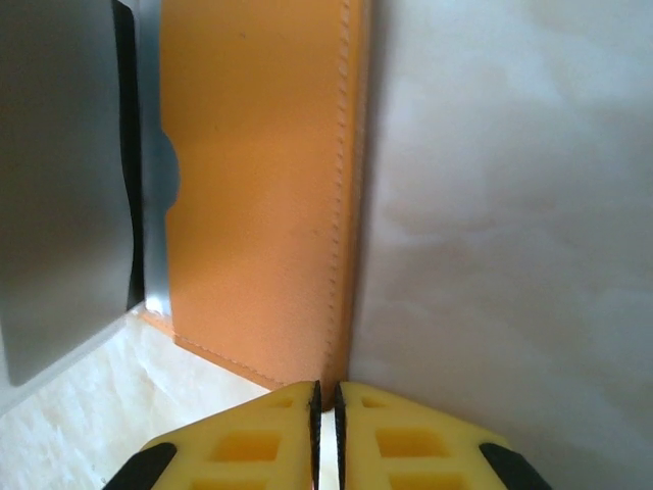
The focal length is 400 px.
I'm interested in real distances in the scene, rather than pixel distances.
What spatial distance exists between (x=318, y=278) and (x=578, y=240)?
50 mm

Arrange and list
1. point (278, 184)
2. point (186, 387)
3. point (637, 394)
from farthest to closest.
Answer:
point (186, 387), point (278, 184), point (637, 394)

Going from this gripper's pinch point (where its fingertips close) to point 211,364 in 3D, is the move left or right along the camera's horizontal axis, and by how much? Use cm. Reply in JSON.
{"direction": "left", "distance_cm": 3.6}

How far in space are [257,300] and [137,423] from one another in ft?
0.316

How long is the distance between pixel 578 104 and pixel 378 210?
0.127 feet

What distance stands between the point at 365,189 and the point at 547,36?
4.0 cm

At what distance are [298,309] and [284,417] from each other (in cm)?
2.7

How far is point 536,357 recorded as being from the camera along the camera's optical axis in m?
0.070

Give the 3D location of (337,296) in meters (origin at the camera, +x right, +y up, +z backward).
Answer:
(0.002, -0.010, -0.088)

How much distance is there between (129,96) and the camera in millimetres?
108

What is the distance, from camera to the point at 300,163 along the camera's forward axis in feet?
0.282

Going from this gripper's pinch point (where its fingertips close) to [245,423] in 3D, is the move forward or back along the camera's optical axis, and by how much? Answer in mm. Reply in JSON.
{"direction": "back", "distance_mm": 23}

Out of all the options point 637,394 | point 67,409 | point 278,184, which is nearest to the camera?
point 637,394

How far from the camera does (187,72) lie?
0.099 m

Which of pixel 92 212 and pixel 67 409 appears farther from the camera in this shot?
pixel 67 409

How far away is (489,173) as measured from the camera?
0.231 ft

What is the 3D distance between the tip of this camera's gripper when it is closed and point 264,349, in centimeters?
2.1

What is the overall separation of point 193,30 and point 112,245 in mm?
59

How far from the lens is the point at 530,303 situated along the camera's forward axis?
6.9 centimetres

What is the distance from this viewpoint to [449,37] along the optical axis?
0.071 meters

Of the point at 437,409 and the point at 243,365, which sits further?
the point at 243,365

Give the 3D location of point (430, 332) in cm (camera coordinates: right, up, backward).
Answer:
(2.1, -1.7, -8.1)

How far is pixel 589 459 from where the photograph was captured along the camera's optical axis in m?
0.067

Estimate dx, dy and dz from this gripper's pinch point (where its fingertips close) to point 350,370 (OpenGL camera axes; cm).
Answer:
(0.5, 0.7, 0.0)

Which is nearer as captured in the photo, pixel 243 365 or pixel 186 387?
pixel 243 365

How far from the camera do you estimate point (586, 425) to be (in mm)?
67

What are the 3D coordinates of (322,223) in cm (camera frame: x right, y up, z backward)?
(-0.1, 0.6, -8.6)
